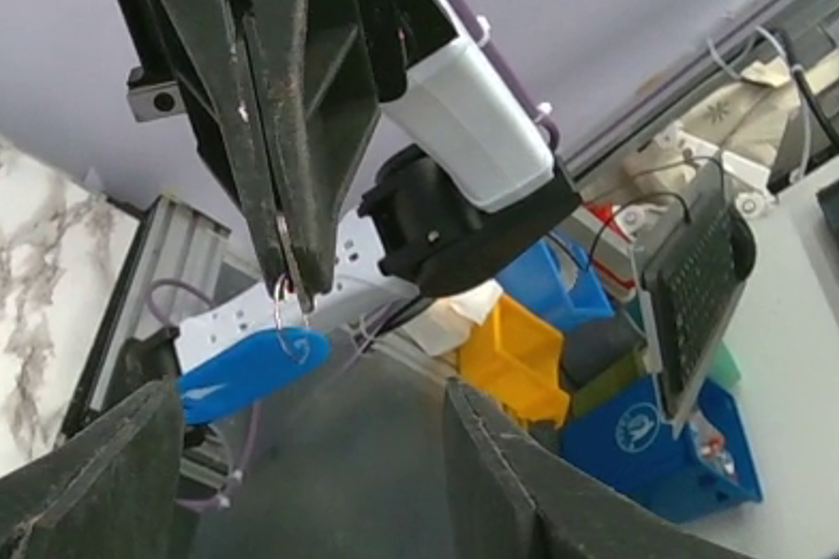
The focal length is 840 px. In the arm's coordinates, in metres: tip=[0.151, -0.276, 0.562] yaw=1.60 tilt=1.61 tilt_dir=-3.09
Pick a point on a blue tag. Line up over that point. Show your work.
Blue tag: at (290, 345)
Going straight down, the gripper lands: below the image
Gap right in the image ≈ 0.006 m
Gap up in the image ≈ 0.027 m
Image right, in the arm's axes = (cos(yaw), sin(yaw)) = (cos(1.60), sin(1.60)) = (-0.029, 1.000)
Image up, in the arm's axes = (-sin(yaw), cos(yaw)) = (-1.000, -0.029)
Move = gap right * image right + gap up * image up = 0.006 * (-0.029, 1.000) + 0.027 * (-1.000, -0.029) = (-0.027, 0.005) m
New position = tip + move = (0.151, -0.276) + (-0.027, 0.005) = (0.124, -0.271) m
Length of the move = sqrt((-0.027)^2 + 0.005^2) = 0.027 m
Already lined up (within 0.02 m)? 0.027 >= 0.02, so no
